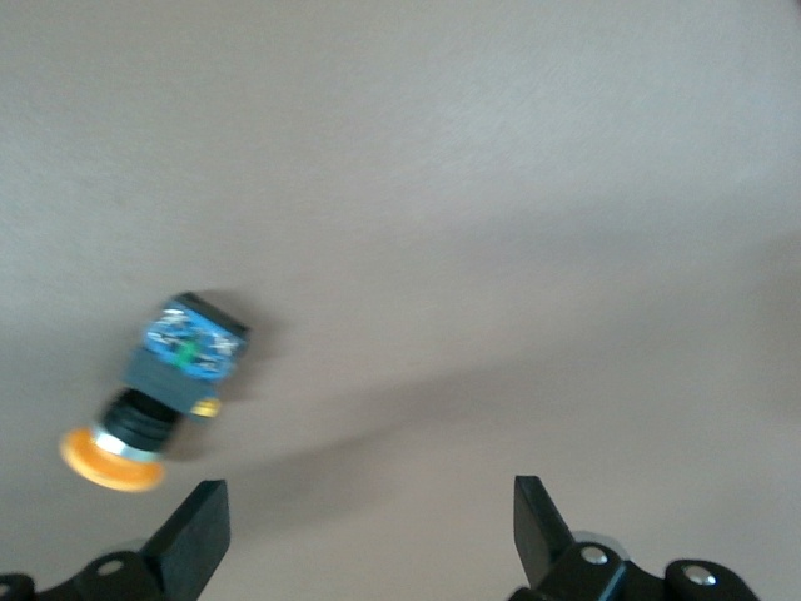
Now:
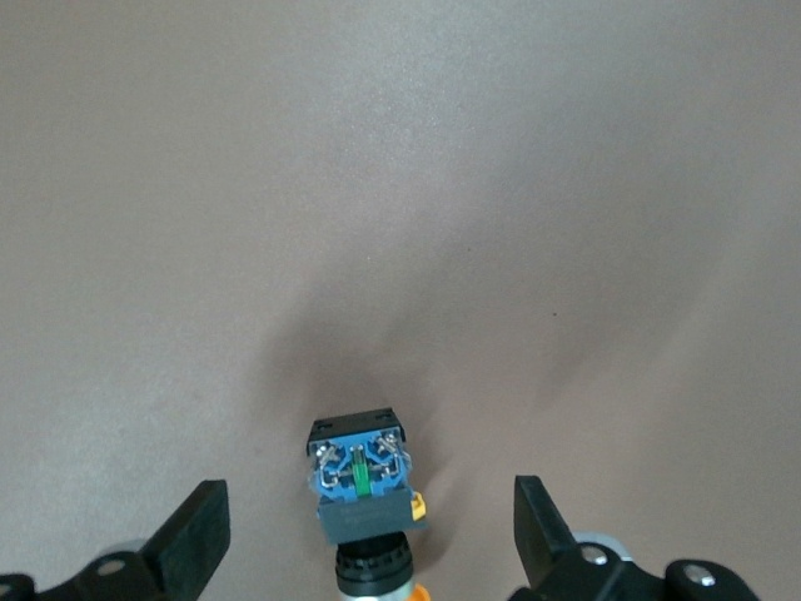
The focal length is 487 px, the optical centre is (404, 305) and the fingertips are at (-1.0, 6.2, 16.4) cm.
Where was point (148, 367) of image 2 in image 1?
[101, 150]
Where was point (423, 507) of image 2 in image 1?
[209, 412]
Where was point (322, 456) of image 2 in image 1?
[171, 316]
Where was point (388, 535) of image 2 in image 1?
[168, 408]
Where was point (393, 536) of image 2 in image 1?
[171, 412]
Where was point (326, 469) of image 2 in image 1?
[166, 327]
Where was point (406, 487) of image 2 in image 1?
[211, 386]
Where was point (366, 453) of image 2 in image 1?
[203, 340]
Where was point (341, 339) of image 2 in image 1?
[259, 253]
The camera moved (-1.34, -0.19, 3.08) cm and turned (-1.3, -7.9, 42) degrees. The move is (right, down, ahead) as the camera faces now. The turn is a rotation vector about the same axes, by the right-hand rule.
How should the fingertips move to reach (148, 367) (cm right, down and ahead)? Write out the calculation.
Same point in image 1: (101, 150)
Lens distortion: small
Corrected for the turn = (101, 150) rotated by (1.3, 7.9, -42) degrees = (156, 354)
Disparity in y = 354 − 367 = -13 px
Pixels from centre = 354 − 305 = 49 px
Depth = (focal length × move down − pixels from centre × move ahead) ÷ disparity = (487 × (-0.19) − 49 × 3.08) ÷ (-13) = (-92.53 − 150.92) ÷ (-13) = -243.45 ÷ (-13) = 18.7 cm
Right of the camera = (x − centre x) × depth ÷ focal length = (148 − 404) × 18.7 ÷ 487 = -9.8 cm
Down from the camera = (y − centre y) × depth ÷ focal length = (367 − 305) × 18.7 ÷ 487 = 2.4 cm
Offset = (right, down, depth) − fingertips = (-9.8, 2.4, 18.7) − (-1.0, 6.2, 16.4) = (-8.8, -3.8, 2.3) cm
Between the fingers? no
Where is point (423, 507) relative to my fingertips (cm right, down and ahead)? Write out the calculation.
Same point in image 1: (209, 412)
Lens distortion: small
Corrected for the turn = (209, 412) rotated by (1.3, 7.9, -42) degrees = (390, 474)
Disparity in x = 390 − 423 = -33 px
Pixels from centre = 390 − 404 = -14 px
Depth = (focal length × move right − pixels from centre × move ahead) ÷ disparity = (487 × (-1.34) − (-14) × 3.08) ÷ (-33) = (-652.58 − (-43.12)) ÷ (-33) = -609.46 ÷ (-33) = 18.5 cm
Right of the camera = (x − centre x) × depth ÷ focal length = (423 − 404) × 18.5 ÷ 487 = 0.7 cm
Down from the camera = (y − centre y) × depth ÷ focal length = (507 − 305) × 18.5 ÷ 487 = 7.7 cm
Offset = (right, down, depth) − fingertips = (0.7, 7.7, 18.5) − (-1.0, 6.2, 16.4) = (1.7, 1.5, 2.1) cm
Between the fingers? no
